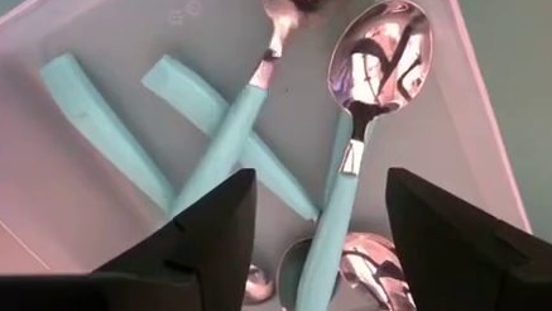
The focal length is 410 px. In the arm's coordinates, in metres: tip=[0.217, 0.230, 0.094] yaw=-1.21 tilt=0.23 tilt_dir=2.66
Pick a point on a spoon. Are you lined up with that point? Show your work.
Spoon: pixel (383, 52)
Going straight down, the gripper lands at: (347, 86)
Gap right in the image ≈ 0.012 m
Gap up in the image ≈ 0.016 m
Image right, in the arm's axes = (cos(yaw), sin(yaw)) = (cos(-1.21), sin(-1.21)) = (0.353, -0.936)
Image up, in the arm's axes = (-sin(yaw), cos(yaw)) = (0.936, 0.353)
Move = gap right × image right + gap up × image up = 0.012 × (0.353, -0.936) + 0.016 × (0.936, 0.353) = (0.019, -0.006) m
Goal = tip + move = (0.217, 0.230) + (0.019, -0.006) = (0.236, 0.224) m
Length of the move = √(0.019² + (-0.006)²) = 0.01992 m
Lined up (within 0.02 m)? 0.01992 < 0.02, so yes
